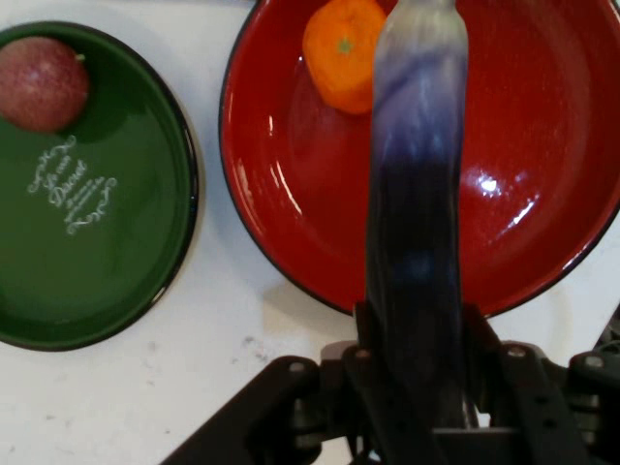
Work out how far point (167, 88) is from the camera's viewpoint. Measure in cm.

38.9

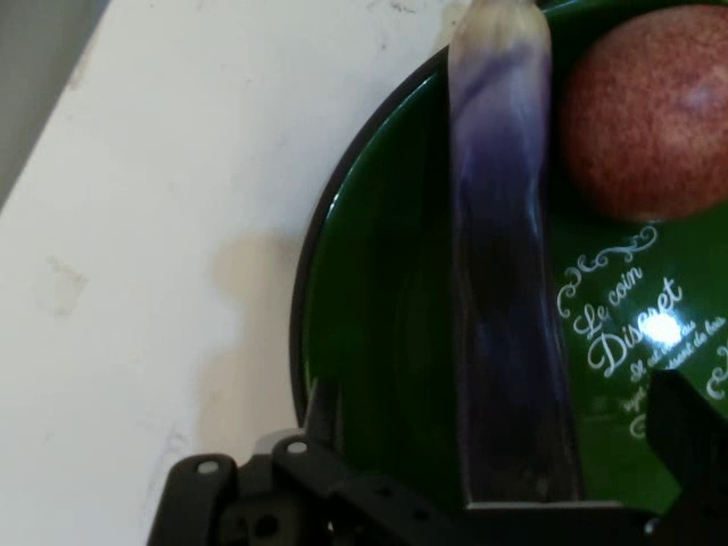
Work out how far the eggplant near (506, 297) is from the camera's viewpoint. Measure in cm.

19.7

